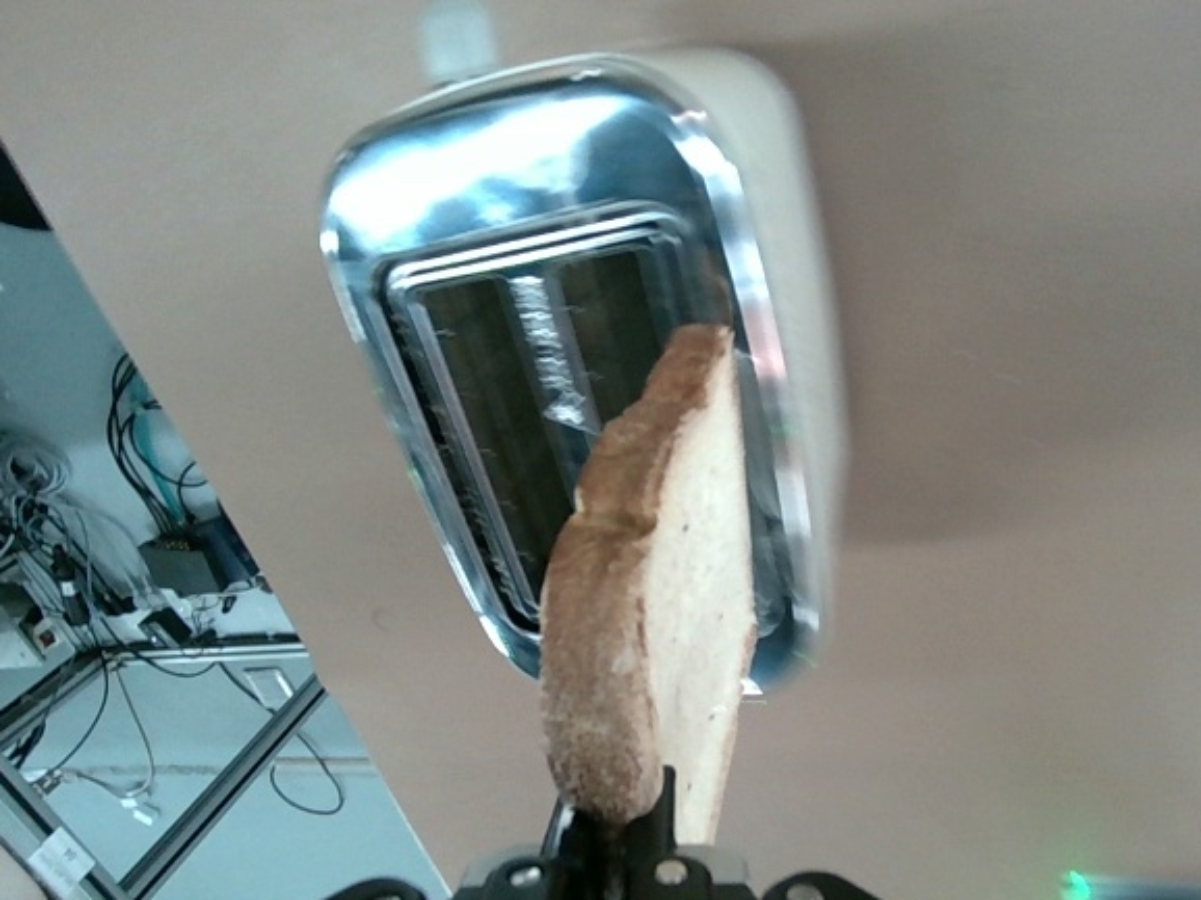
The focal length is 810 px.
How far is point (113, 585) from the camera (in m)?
1.731
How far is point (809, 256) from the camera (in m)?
0.369
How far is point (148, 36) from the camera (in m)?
0.433
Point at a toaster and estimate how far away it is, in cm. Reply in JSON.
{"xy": [537, 219], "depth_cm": 24.9}
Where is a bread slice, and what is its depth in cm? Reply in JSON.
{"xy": [649, 628], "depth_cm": 13.5}
